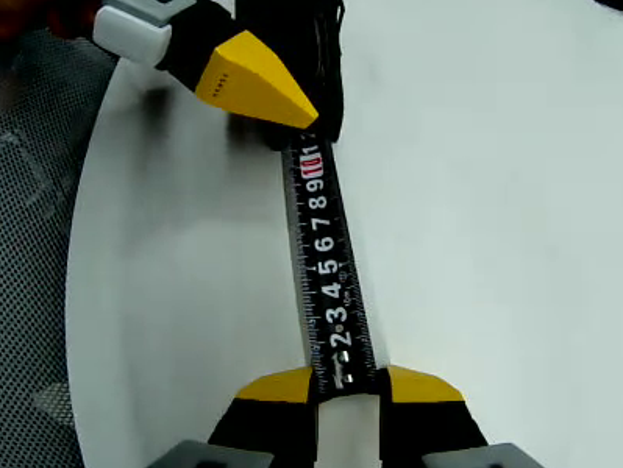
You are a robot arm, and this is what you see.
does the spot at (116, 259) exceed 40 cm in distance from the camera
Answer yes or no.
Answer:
no
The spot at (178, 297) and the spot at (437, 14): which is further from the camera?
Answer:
My answer is the spot at (437, 14).
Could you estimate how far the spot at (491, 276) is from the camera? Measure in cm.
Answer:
I'd estimate 13.1 cm.
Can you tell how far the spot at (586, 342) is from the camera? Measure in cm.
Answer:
About 11.2 cm from the camera.
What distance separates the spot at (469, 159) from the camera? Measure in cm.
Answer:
That's 15.4 cm.
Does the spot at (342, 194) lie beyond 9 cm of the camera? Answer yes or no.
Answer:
yes
